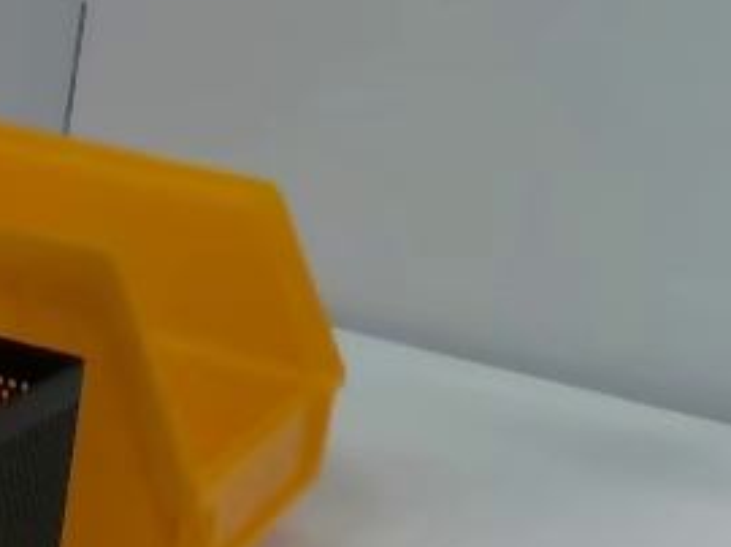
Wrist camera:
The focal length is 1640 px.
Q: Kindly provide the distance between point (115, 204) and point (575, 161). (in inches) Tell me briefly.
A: The Euclidean distance from point (115, 204) to point (575, 161) measures 12.7 in.
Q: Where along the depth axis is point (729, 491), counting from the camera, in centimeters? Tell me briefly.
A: The range from the camera to point (729, 491) is 70.5 cm.
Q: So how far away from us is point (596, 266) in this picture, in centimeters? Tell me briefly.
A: Relative to the camera, point (596, 266) sits at a depth of 82.5 cm.
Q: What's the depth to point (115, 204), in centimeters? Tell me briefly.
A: In this image, the depth of point (115, 204) is roughly 55.8 cm.
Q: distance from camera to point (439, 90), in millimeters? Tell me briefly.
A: Relative to the camera, point (439, 90) sits at a depth of 827 mm.
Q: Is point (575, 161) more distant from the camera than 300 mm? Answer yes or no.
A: Yes
